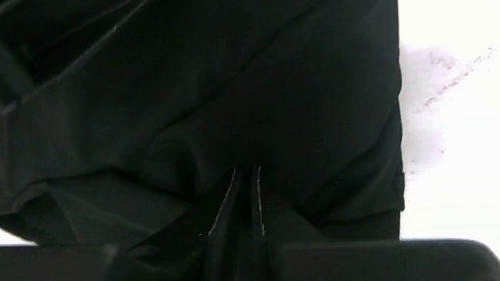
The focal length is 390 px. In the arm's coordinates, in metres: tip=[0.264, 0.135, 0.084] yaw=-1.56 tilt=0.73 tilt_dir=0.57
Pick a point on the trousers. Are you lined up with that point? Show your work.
Trousers: pixel (318, 83)
Going straight down, the gripper lands at: (247, 175)
Gap right in the picture ~ 0.019 m
Gap up in the picture ~ 0.033 m
Picture right, in the arm's axes = (cos(yaw), sin(yaw)) = (cos(-1.56), sin(-1.56)) = (0.011, -1.000)
Picture up, in the arm's axes = (-sin(yaw), cos(yaw)) = (1.000, 0.011)
Move = gap right * picture right + gap up * picture up = 0.019 * (0.011, -1.000) + 0.033 * (1.000, 0.011) = (0.033, -0.019) m
New position = tip + move = (0.264, 0.135) + (0.033, -0.019) = (0.297, 0.116) m
Distance to move = sqrt(0.033**2 + (-0.019)**2) = 0.038 m
Lined up (within 0.02 m)? 0.038 >= 0.02, so no
